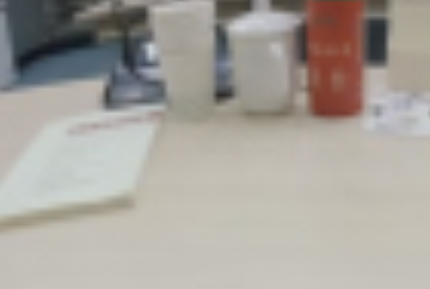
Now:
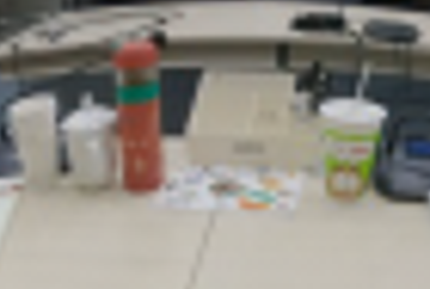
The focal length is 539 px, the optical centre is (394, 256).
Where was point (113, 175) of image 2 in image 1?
[294, 98]
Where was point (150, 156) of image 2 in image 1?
[351, 69]
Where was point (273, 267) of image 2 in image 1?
out of view
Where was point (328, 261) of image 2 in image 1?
out of view
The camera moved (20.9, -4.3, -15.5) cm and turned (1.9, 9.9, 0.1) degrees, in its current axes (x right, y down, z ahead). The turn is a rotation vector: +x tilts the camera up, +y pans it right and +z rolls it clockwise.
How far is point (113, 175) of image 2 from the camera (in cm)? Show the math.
Match in image 1: (294, 98)
Lens distortion: too large to triangulate
Depth by eye ≈ 74.8 cm
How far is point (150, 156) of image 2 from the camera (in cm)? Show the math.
Match in image 1: (351, 69)
Lens distortion: too large to triangulate
Depth by eye ≈ 72.3 cm
